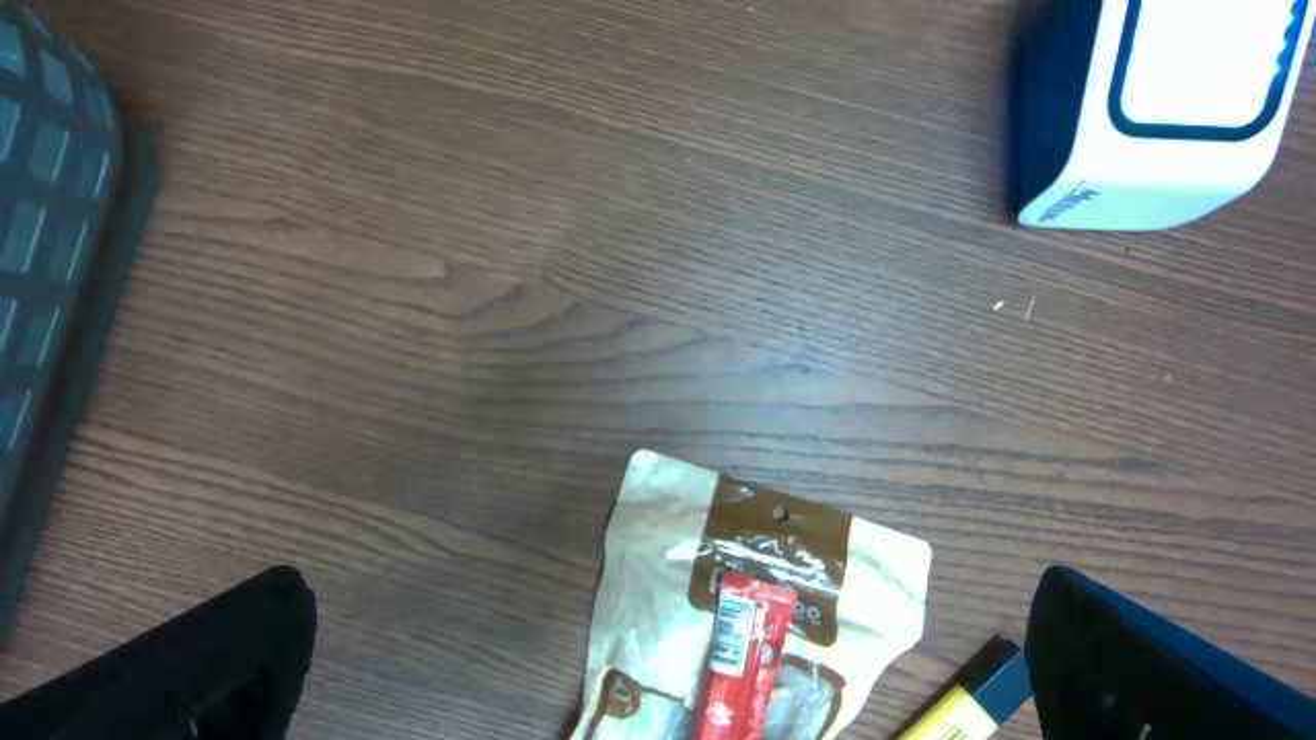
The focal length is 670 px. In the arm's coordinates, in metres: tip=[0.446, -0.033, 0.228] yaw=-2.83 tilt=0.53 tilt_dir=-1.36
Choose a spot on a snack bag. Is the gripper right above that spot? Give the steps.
Snack bag: pixel (702, 525)
Where the gripper would land: (632, 474)
Offset right in the image ≈ 0.033 m
Offset up in the image ≈ -0.023 m
Image right, in the arm's axes = (cos(yaw), sin(yaw)) = (cos(-2.83), sin(-2.83)) = (-0.952, -0.307)
Image up, in the arm's axes = (-sin(yaw), cos(yaw)) = (0.307, -0.952)
Move = offset right × image right + offset up × image up = 0.033 × (-0.952, -0.307) + (-0.023) × (0.307, -0.952) = (-0.038, 0.012) m
New position = tip + move = (0.446, -0.033) + (-0.038, 0.012) = (0.408, -0.021) m
Length of the move = √((-0.038)² + 0.012²) = 0.040 m
Lined up (within 0.02 m)? 0.040 ≥ 0.02, so no
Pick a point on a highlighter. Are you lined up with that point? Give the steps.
Highlighter: pixel (979, 701)
Where the gripper would land: (632, 474)
Offset right in the image ≈ 0.165 m
Offset up in the image ≈ -0.106 m
Image right, in the arm's axes = (cos(yaw), sin(yaw)) = (cos(-2.83), sin(-2.83)) = (-0.952, -0.307)
Image up, in the arm's axes = (-sin(yaw), cos(yaw)) = (0.307, -0.952)
Move = offset right × image right + offset up × image up = 0.165 × (-0.952, -0.307) + (-0.106) × (0.307, -0.952) = (-0.190, 0.050) m
New position = tip + move = (0.446, -0.033) + (-0.190, 0.050) = (0.256, 0.017) m
Length of the move = √((-0.190)² + 0.050²) = 0.196 m
Lined up (within 0.02 m)? 0.196 ≥ 0.02, so no
